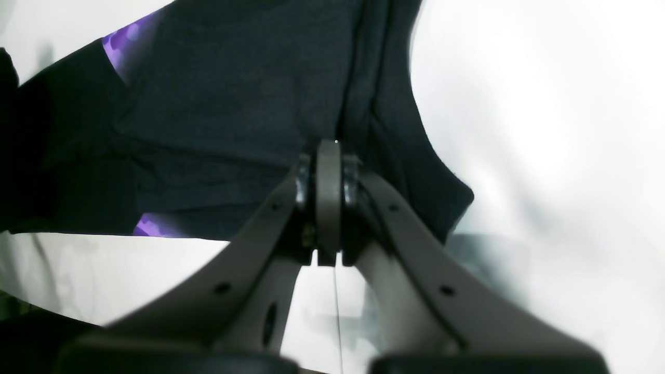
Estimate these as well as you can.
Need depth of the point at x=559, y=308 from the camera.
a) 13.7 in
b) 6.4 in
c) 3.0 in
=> b)
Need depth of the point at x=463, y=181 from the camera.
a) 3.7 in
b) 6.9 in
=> b)
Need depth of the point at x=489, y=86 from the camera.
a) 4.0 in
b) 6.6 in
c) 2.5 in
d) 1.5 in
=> b)
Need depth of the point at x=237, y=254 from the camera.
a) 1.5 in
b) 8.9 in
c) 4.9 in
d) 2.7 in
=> d)
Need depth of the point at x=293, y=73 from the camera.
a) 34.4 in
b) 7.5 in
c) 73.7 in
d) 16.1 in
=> b)
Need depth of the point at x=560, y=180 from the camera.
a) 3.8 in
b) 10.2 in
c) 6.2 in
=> c)
